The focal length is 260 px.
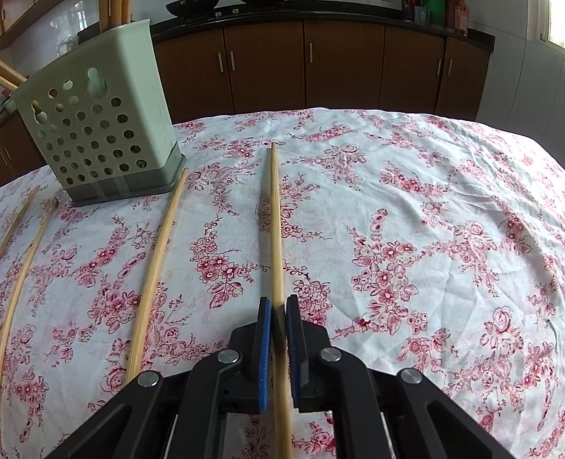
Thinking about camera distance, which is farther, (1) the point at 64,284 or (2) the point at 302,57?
(2) the point at 302,57

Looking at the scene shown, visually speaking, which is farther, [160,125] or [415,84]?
[415,84]

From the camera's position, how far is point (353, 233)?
16.4cm

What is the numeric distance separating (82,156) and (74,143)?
0.047ft

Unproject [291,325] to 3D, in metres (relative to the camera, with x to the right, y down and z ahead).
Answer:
(0.004, 0.037, 0.096)

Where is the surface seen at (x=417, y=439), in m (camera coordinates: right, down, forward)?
(0.034, 0.052, 0.042)

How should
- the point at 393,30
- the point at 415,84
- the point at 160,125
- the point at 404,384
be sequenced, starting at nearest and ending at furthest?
the point at 404,384 < the point at 160,125 < the point at 393,30 < the point at 415,84

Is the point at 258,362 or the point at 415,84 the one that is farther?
the point at 415,84

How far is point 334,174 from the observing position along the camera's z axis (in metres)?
0.21

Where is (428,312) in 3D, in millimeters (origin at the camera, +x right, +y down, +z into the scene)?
(80, 44, 121)

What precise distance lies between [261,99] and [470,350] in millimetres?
1372

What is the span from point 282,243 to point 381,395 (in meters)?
0.11

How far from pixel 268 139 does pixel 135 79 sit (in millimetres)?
146

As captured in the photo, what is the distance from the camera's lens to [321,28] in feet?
3.15

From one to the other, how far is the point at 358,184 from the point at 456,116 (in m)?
1.66

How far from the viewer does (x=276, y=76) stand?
114.7 cm

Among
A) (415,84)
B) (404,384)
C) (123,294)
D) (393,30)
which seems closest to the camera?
(404,384)

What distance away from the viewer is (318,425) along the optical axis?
0.291 feet

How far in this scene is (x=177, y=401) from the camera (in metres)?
0.06

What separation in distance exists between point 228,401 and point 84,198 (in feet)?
0.80

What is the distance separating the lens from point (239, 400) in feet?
0.21

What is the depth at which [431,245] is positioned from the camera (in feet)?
0.50

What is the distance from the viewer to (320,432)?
0.283ft
